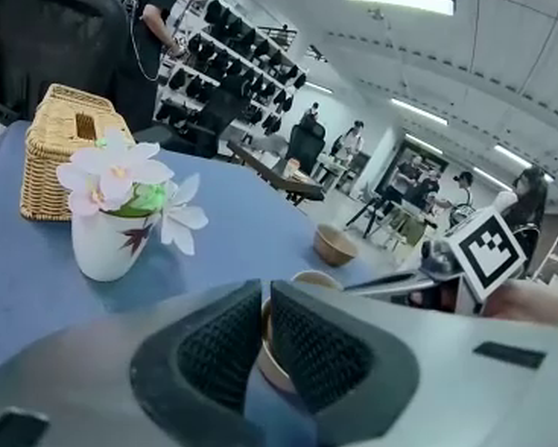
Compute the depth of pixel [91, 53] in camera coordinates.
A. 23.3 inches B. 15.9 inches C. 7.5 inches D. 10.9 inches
D
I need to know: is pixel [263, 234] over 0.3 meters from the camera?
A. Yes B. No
A
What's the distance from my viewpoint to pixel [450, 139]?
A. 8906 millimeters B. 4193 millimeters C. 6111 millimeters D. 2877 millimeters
B
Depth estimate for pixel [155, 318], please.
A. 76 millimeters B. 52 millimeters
A
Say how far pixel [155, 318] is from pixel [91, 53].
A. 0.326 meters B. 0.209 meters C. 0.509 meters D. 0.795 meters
C
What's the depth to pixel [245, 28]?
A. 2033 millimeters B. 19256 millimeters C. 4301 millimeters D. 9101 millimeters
A
